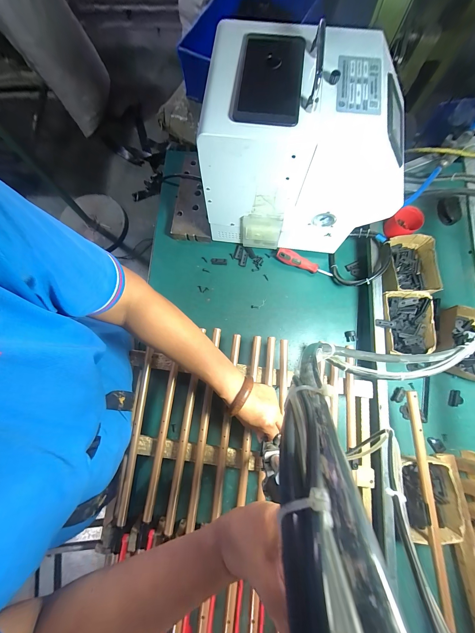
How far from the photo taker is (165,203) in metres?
0.677

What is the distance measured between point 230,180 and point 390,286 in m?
0.409

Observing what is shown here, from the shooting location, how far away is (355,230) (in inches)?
22.36

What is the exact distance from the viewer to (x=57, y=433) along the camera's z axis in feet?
0.727

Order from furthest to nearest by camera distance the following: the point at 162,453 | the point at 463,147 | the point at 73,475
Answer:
1. the point at 463,147
2. the point at 162,453
3. the point at 73,475

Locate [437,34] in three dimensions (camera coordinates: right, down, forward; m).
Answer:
(0.461, -0.656, 0.611)

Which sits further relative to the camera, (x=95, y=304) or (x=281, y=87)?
(x=281, y=87)

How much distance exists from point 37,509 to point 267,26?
0.687 meters

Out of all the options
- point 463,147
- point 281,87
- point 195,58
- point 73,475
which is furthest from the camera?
point 195,58

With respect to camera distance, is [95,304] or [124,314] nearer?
[95,304]

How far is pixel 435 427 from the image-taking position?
0.521 metres

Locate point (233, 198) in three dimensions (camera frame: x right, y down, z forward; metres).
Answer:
(-0.011, -0.219, 0.458)

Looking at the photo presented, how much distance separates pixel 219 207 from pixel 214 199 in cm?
2.3

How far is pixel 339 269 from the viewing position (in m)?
0.615

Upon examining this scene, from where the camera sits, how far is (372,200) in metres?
0.442

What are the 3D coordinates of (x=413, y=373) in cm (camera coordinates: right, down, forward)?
(27.4, 9.0, 38.4)

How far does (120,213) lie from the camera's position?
1.628m

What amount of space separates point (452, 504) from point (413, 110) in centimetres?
124.2

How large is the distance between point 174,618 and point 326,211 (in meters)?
0.583

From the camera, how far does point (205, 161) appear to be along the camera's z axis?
38.7 centimetres

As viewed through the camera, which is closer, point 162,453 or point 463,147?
point 162,453

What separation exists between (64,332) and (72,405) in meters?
0.078

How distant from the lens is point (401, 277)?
0.582 meters
